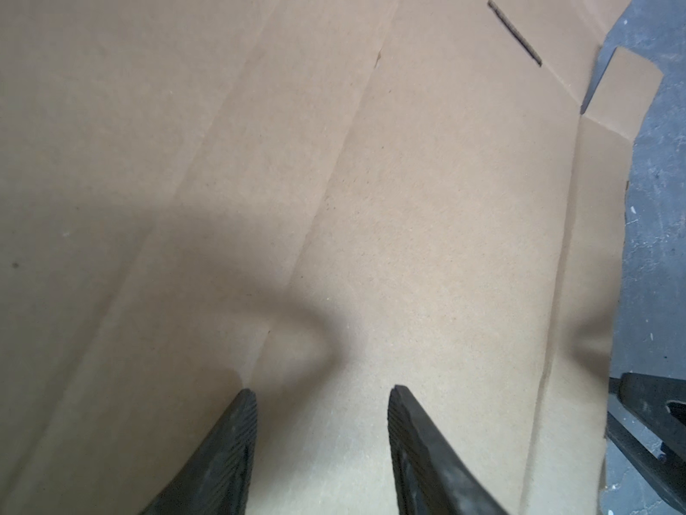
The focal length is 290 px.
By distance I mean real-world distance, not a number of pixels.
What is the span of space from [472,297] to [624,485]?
0.669 feet

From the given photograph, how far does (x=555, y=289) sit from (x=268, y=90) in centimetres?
19.8

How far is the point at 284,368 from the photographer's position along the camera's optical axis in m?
0.109

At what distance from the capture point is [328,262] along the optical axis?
116mm

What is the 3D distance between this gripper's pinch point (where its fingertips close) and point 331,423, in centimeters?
2.7

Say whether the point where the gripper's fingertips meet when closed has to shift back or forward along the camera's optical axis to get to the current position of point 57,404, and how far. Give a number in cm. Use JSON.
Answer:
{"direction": "back", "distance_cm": 1.9}

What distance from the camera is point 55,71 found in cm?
7.6

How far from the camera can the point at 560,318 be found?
192 millimetres

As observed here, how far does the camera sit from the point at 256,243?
10.3 cm

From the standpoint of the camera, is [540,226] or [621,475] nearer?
[540,226]

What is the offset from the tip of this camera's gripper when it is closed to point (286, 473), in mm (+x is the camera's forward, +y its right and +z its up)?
(12, -14, -28)

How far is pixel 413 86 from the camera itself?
140 mm

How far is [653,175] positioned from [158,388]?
1.423 feet

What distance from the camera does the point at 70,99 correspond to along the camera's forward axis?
7.8cm

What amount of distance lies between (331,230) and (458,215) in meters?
0.073

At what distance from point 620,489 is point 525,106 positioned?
0.257 m

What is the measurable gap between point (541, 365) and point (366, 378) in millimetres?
119

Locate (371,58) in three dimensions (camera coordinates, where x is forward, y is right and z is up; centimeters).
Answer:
(12.8, 1.3, 8.5)

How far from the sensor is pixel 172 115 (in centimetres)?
9.0

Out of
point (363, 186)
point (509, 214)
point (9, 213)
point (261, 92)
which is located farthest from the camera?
point (509, 214)

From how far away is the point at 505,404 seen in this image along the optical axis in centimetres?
16.2

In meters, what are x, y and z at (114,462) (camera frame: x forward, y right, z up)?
(0.083, -0.068, -0.057)

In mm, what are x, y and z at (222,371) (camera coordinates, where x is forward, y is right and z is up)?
(98, -42, -36)

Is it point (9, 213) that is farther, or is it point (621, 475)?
point (621, 475)

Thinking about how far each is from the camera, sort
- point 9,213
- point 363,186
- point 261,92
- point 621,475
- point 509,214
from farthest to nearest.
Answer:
1. point 621,475
2. point 509,214
3. point 363,186
4. point 261,92
5. point 9,213

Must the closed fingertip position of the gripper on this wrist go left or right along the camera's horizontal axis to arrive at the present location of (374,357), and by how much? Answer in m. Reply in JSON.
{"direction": "right", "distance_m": 0.021}

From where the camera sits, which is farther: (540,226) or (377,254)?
(540,226)
